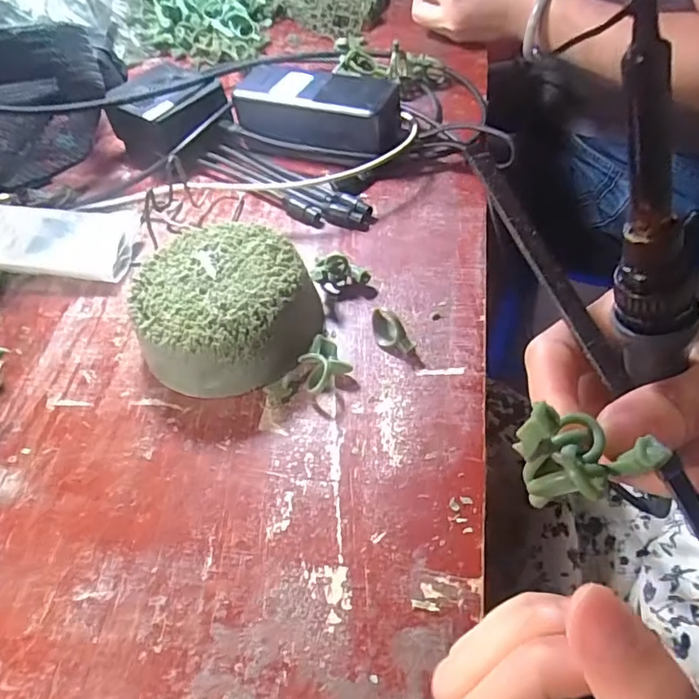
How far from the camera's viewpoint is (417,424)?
28.8cm

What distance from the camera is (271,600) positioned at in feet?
0.784

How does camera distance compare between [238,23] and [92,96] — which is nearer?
[92,96]

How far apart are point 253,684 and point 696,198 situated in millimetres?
677

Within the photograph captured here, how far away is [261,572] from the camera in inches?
9.77

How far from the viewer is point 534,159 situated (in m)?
0.688

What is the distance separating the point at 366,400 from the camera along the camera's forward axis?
0.302 metres

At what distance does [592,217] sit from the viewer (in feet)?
2.134

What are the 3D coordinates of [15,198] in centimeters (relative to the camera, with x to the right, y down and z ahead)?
(-27.3, -12.2, 46.1)

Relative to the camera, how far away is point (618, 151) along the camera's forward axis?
24.46 inches

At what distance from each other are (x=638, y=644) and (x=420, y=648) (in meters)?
0.135

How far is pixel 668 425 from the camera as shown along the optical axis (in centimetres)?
14.4

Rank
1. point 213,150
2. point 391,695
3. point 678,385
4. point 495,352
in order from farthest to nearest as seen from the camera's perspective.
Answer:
1. point 495,352
2. point 213,150
3. point 391,695
4. point 678,385

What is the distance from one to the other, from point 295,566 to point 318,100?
34.8 centimetres

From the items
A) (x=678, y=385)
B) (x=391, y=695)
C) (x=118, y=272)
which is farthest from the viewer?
(x=118, y=272)

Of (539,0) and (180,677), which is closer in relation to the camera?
(180,677)

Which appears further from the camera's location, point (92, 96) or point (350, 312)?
point (92, 96)

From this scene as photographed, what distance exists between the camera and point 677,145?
59.6cm

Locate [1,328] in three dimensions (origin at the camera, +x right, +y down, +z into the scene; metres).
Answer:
(-0.234, -0.013, 0.376)

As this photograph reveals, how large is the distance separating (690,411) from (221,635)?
20.7cm

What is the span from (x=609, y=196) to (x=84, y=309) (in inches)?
23.07

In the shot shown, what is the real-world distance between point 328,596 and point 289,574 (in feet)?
0.071

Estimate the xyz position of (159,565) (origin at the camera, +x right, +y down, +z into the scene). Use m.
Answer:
(-0.091, 0.105, 0.257)
